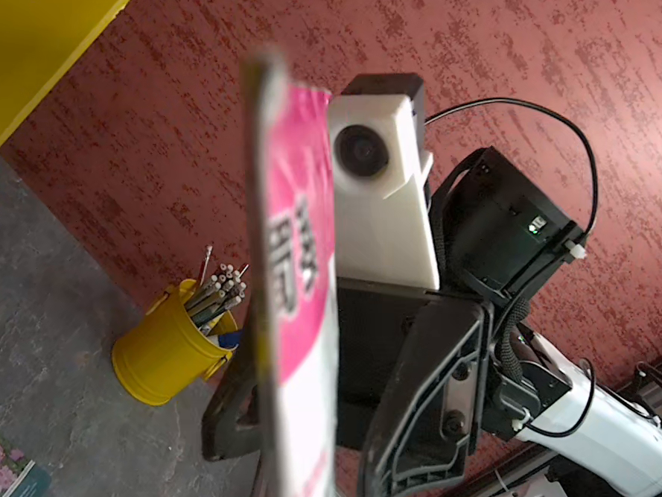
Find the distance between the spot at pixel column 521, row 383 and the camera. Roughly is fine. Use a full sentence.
Looking through the camera, the spot at pixel column 521, row 383 is about 29 cm away.
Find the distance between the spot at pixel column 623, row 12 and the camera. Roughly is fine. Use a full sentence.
Looking through the camera, the spot at pixel column 623, row 12 is about 62 cm away.
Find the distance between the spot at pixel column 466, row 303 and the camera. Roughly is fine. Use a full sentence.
Looking through the camera, the spot at pixel column 466, row 303 is about 21 cm away.
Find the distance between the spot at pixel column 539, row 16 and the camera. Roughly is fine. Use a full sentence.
Looking through the camera, the spot at pixel column 539, row 16 is about 63 cm away.
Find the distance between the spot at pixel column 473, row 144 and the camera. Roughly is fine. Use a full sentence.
Looking through the camera, the spot at pixel column 473, row 144 is about 67 cm away.
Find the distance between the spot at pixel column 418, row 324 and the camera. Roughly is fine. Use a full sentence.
Looking through the camera, the spot at pixel column 418, row 324 is about 20 cm away.
